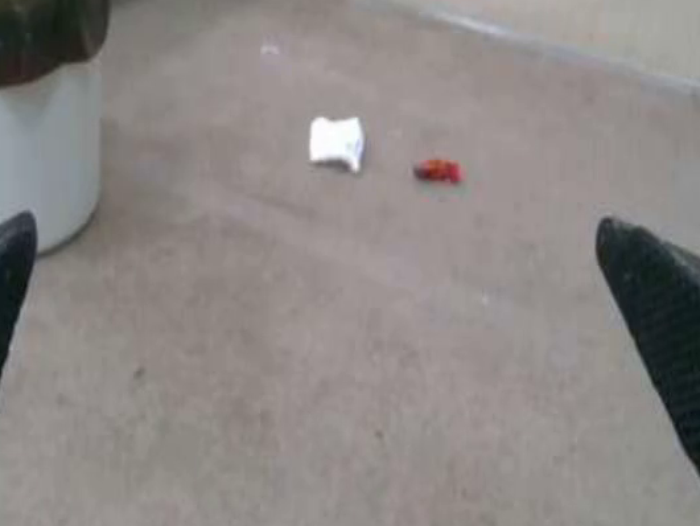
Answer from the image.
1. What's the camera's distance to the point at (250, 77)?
Approximately 1.101m
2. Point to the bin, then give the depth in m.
(3, 147), 0.575m
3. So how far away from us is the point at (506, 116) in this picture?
Approximately 1.174m
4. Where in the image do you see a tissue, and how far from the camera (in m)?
(338, 143), 0.945m
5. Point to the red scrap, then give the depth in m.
(439, 168), 0.966m
